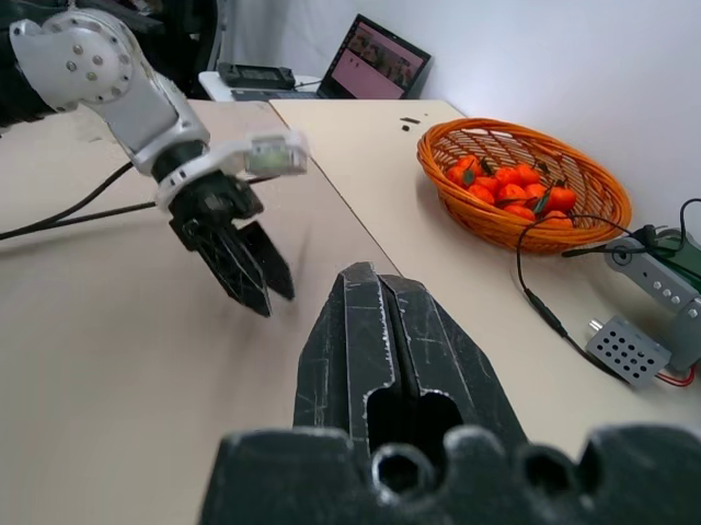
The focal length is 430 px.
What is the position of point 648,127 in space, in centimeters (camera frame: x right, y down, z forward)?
(41.8, -18.9, 59.3)

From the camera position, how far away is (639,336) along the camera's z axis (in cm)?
43.2

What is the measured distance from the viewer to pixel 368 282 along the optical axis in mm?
81

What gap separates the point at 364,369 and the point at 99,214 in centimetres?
42.7

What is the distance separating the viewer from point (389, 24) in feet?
3.401

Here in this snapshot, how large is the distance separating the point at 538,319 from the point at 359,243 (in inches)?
8.31

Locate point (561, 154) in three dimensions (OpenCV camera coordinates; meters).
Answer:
(0.326, -0.165, 0.653)

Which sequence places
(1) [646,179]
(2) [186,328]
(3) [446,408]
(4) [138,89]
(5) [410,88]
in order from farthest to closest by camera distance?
(5) [410,88], (1) [646,179], (2) [186,328], (4) [138,89], (3) [446,408]

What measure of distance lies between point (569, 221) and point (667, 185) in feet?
0.531

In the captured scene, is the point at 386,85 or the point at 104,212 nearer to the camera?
the point at 104,212

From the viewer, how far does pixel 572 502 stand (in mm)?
44

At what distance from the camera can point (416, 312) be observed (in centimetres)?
7.4

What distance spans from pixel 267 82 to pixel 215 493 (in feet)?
3.835

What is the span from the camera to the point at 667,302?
44.7 centimetres

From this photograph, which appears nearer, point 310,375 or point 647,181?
point 310,375

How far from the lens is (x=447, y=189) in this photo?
0.507 meters

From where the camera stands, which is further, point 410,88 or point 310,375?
point 410,88

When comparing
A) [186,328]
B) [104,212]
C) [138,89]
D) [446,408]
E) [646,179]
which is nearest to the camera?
[446,408]

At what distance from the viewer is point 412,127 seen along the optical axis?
76.4 cm

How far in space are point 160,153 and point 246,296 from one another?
4.66 inches

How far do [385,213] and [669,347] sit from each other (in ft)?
1.119

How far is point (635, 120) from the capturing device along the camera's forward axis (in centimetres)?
60.5

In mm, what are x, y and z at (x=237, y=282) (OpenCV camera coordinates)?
(-77, 14, 310)
